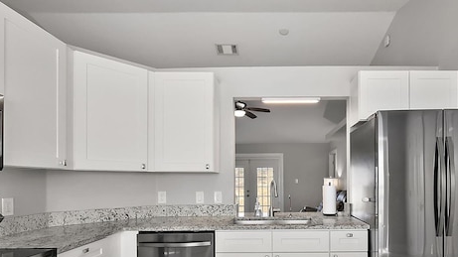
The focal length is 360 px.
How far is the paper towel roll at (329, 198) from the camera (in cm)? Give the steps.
Endpoints: (329, 184), (329, 215)
Real size: about 30.3 cm
Apparent size = 215 - 184 = 31 px
Depth = focal length * real size / apparent size = 360 * 30.3 / 31 = 351.9 cm
